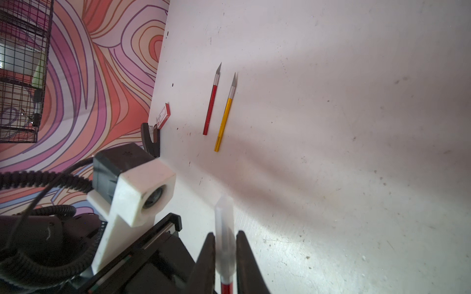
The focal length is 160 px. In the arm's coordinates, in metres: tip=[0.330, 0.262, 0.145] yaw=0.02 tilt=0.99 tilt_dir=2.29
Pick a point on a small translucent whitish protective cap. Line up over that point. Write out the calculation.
Small translucent whitish protective cap: pixel (223, 251)
Where the gripper would land: (228, 240)
Error right in the image ≈ 0.005 m, after correcting for the viewing angle (in raw pixels, the point is left of the landing spot)
Error up in the image ≈ -0.002 m
Image right, in the arm's axes = (cos(yaw), sin(yaw)) = (cos(0.02), sin(0.02)) = (1.000, 0.020)
Image up, in the arm's axes = (-sin(yaw), cos(yaw)) = (-0.020, 1.000)
Move = error right × image right + error up × image up = 0.005 × (1.000, 0.020) + (-0.002) × (-0.020, 1.000) = (0.005, -0.002) m
New position = tip + move = (0.330, 0.262) + (0.005, -0.002) = (0.335, 0.260) m
Length of the move = √(0.005² + (-0.002)²) = 0.005 m
Lined up before the move (within 0.02 m)? 0.005 < 0.02, so yes
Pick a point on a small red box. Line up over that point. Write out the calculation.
Small red box: pixel (164, 115)
Where the gripper would land: (228, 240)
Error right in the image ≈ -0.374 m
Error up in the image ≈ 0.220 m
Image right, in the arm's axes = (cos(yaw), sin(yaw)) = (cos(0.02), sin(0.02)) = (1.000, 0.020)
Image up, in the arm's axes = (-sin(yaw), cos(yaw)) = (-0.020, 1.000)
Move = error right × image right + error up × image up = -0.374 × (1.000, 0.020) + 0.220 × (-0.020, 1.000) = (-0.378, 0.213) m
New position = tip + move = (0.330, 0.262) + (-0.378, 0.213) = (-0.048, 0.475) m
Length of the move = √((-0.378)² + 0.213²) = 0.434 m
Lined up before the move (within 0.02 m)? 0.434 ≥ 0.02, so no
